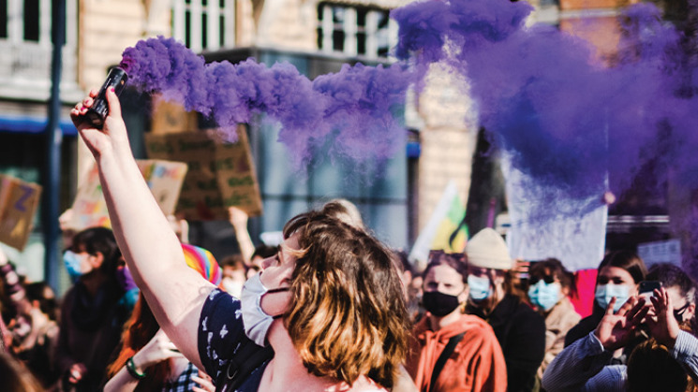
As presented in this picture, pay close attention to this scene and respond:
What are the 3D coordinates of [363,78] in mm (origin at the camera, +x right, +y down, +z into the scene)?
(57, -453, 3309)

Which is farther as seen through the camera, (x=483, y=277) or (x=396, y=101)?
(x=483, y=277)

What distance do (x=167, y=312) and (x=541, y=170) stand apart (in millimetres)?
2185

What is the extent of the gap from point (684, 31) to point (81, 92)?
11.9 metres

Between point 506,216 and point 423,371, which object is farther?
point 506,216

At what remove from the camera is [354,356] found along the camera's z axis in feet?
5.93

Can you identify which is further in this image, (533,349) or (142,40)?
(533,349)

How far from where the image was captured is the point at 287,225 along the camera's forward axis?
2.03 meters

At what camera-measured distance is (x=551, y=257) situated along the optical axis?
4.48m

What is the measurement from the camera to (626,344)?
10.3 feet

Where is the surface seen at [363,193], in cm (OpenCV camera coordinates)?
(23, -4, 1304)

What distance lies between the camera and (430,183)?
47.4ft

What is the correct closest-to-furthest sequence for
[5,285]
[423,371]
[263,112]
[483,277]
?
1. [263,112]
2. [423,371]
3. [483,277]
4. [5,285]

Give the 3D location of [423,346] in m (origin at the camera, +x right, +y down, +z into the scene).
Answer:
(0.34, 0.68, 3.87)

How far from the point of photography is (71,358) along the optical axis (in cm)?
485

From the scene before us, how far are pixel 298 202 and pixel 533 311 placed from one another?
28.8 feet

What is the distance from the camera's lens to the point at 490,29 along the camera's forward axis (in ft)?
11.2

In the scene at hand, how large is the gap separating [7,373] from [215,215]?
582cm

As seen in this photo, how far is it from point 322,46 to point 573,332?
1194 centimetres

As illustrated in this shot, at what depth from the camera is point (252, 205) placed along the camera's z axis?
265 inches

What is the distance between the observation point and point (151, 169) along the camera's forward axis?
6.71 meters

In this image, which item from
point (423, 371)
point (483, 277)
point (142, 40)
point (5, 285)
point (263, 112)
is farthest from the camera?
point (5, 285)

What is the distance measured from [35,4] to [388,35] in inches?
227
